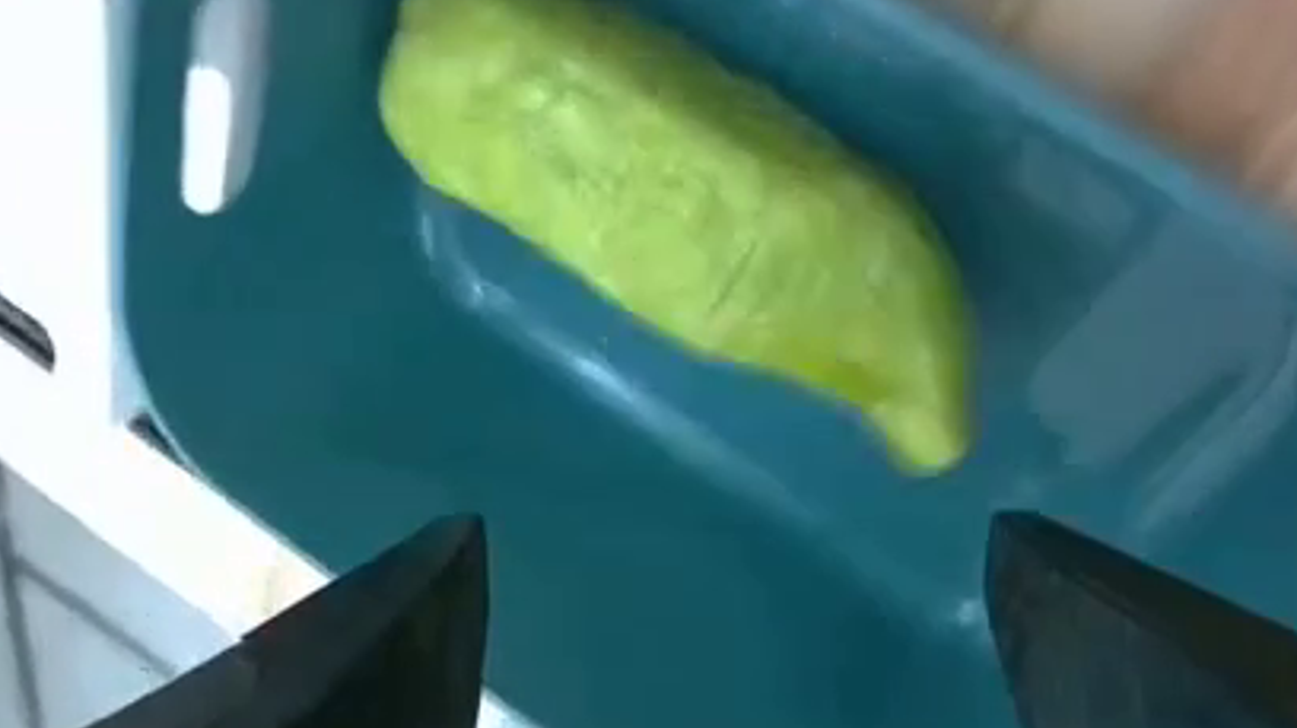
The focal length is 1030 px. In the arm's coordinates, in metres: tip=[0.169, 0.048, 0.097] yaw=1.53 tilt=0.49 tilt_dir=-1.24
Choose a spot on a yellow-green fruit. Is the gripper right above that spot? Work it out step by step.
Yellow-green fruit: at (681, 217)
Going straight down, the gripper lands at: (903, 308)
Gap right in the picture ≈ -0.037 m
Gap up in the picture ≈ 0.012 m
Picture right, in the arm's axes = (cos(yaw), sin(yaw)) = (cos(1.53), sin(1.53)) = (0.041, 0.999)
Picture up, in the arm's axes = (-sin(yaw), cos(yaw)) = (-0.999, 0.041)
Move = gap right × picture right + gap up × picture up = -0.037 × (0.041, 0.999) + 0.012 × (-0.999, 0.041) = (-0.014, -0.036) m
New position = tip + move = (0.169, 0.048) + (-0.014, -0.036) = (0.155, 0.012) m
Length of the move = √((-0.014)² + (-0.036)²) = 0.039 m
Lined up (within 0.02 m)? 0.039 ≥ 0.02, so no
